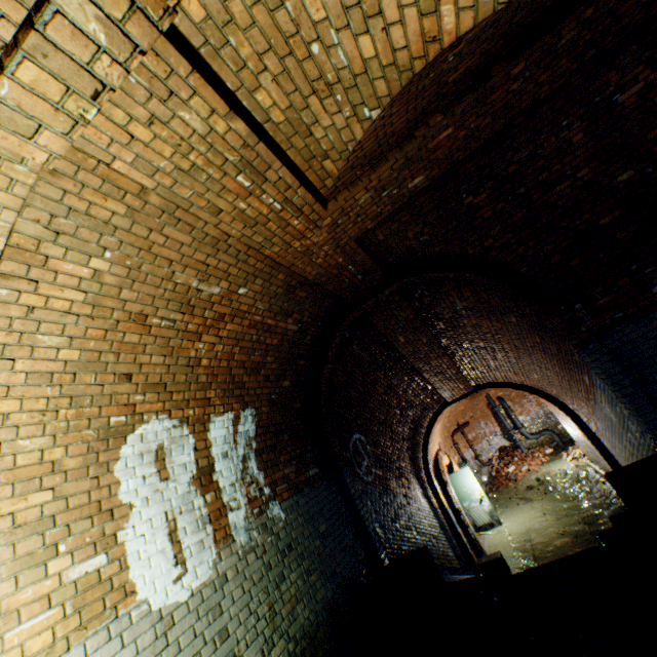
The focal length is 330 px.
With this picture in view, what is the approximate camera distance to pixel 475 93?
9.86 ft

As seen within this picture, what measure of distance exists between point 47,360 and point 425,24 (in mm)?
3277

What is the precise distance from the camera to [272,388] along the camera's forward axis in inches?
200

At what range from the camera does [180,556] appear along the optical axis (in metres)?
2.95

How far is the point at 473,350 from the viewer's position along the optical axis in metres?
8.07

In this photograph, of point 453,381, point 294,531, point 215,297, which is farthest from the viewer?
point 453,381

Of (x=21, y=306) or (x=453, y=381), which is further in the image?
(x=453, y=381)

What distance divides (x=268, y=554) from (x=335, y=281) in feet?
11.8

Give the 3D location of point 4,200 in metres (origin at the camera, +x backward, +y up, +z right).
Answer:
(-1.79, 0.70, -1.76)

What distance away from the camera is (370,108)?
95.0 inches

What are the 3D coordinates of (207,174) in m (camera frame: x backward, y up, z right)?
(-2.46, 1.16, -0.90)

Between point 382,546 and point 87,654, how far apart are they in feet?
14.5

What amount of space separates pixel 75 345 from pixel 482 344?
7.66 m

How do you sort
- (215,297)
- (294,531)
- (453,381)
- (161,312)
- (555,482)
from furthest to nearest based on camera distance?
(555,482), (453,381), (294,531), (215,297), (161,312)

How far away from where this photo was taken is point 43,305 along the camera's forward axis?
2336 millimetres

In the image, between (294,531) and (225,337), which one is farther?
(294,531)

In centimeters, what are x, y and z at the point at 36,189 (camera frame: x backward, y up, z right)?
(-203, 86, -180)

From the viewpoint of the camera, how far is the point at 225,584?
3166mm

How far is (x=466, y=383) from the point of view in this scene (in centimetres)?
923

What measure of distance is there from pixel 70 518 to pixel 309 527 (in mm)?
3056

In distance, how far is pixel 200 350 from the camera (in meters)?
3.71

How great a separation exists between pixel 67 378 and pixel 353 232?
3181mm

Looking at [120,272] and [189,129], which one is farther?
[120,272]
